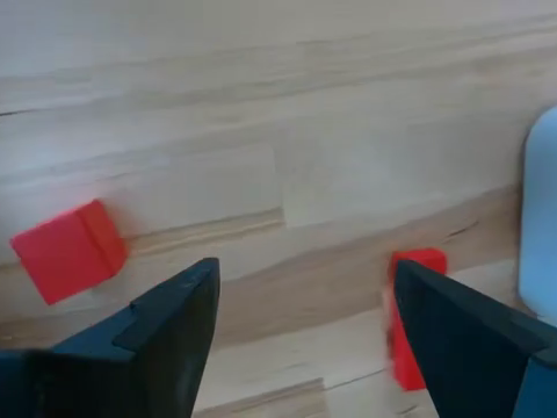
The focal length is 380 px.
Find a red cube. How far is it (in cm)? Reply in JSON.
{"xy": [72, 251], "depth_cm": 14.8}
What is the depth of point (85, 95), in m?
0.166
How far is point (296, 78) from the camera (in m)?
0.181
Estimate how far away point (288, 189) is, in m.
0.190
